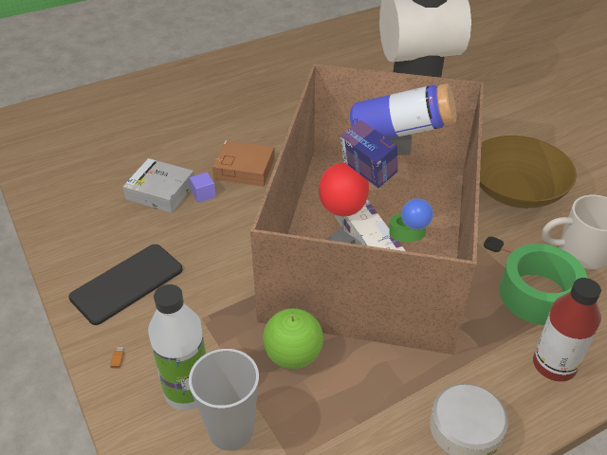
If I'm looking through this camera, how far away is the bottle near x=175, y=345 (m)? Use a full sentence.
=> In this image, the depth of the bottle near x=175, y=345 is roughly 0.754 m.
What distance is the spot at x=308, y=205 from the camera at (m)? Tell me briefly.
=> The scene depth at the spot at x=308, y=205 is 1.099 m.
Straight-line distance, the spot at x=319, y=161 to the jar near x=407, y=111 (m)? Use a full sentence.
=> In the real scene, the spot at x=319, y=161 and the jar near x=407, y=111 are separated by 0.248 m, point to point.
